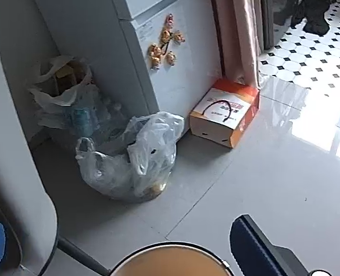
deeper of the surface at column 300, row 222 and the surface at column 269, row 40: surface at column 269, row 40
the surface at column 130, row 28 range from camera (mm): 829
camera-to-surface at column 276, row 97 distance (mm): 1326
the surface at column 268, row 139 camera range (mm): 1164
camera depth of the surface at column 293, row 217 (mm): 908
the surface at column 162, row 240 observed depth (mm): 944
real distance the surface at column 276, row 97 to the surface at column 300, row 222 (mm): 640
